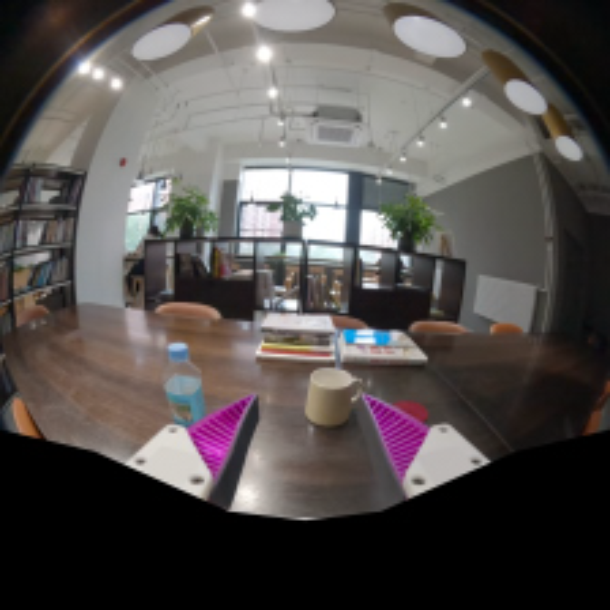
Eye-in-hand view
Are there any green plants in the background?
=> Yes, there are.
How far off is the dark wooden table at [110, 368] from whoever took this picture?
=> 0.474 m.
what is distance between the spot at pixel [398, 200] and the point at [183, 388]
=> 7.017 m.
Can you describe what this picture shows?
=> A gripper with magenta ridged fingers reaches over a dark wooden table holding a cream mug, a plastic bottle and some books, in a bright room with shelves and potted plants.
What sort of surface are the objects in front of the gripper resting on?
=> A dark wooden table
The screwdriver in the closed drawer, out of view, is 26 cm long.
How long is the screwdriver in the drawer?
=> The screwdriver is 26 cm long.
